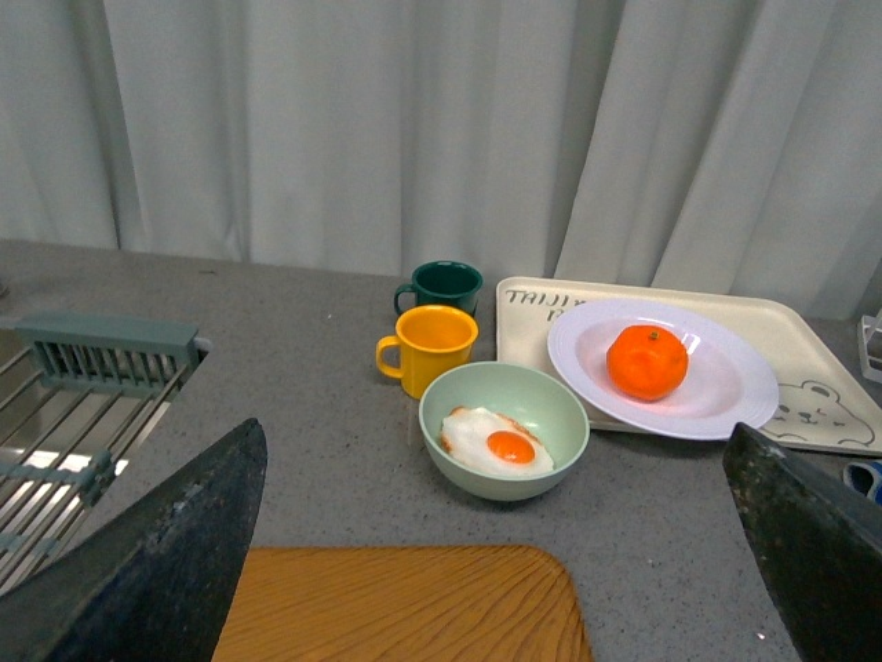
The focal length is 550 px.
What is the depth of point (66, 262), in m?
0.747
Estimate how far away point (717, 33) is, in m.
0.561
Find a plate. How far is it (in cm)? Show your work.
Position in the image: (731, 385)
Endpoints: (551, 327), (774, 410)
Apparent span = √((774 − 551)² + (410 − 327)²) = 238 px
Physical span ≈ 22.7 cm
Distance = focal length × physical span ÷ apparent span = 550 × 22.7 ÷ 238 = 52.5 cm
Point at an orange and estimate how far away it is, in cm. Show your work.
Position in the image: (648, 362)
Endpoints: (616, 338), (677, 385)
Apparent span = √((677 − 616)² + (385 − 338)²) = 77 px
Physical span ≈ 7.2 cm
Distance = focal length × physical span ÷ apparent span = 550 × 7.2 ÷ 77 = 51.4 cm
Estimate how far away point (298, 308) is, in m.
0.675
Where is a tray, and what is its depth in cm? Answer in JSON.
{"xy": [824, 410], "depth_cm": 56.0}
